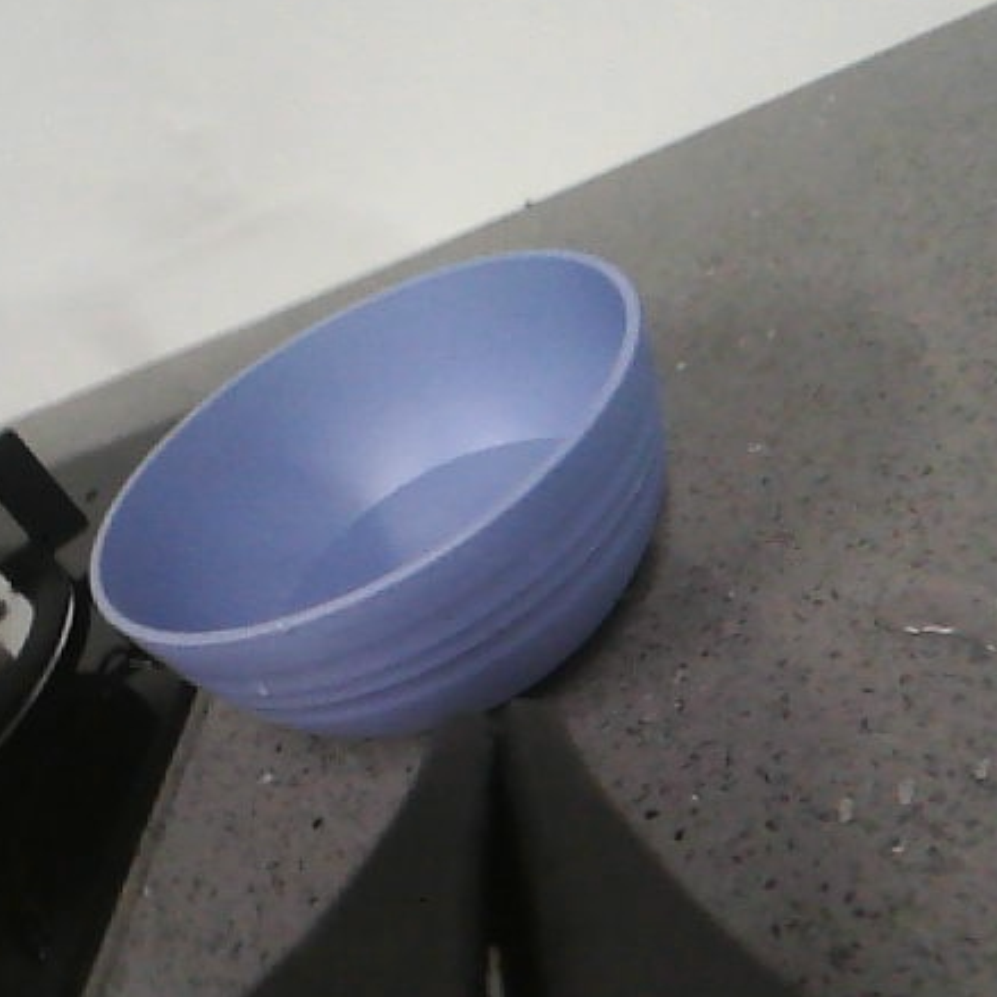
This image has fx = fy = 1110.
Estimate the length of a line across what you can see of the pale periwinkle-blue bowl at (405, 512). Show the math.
Actual span ≈ 12.2 cm
Edge pixels: (142, 646), (656, 389)
Span in the image = √((656 - 142)² + (646 - 389)²) = 575 px
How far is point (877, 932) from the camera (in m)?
0.193
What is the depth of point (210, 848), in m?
0.285
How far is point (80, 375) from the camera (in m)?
0.645
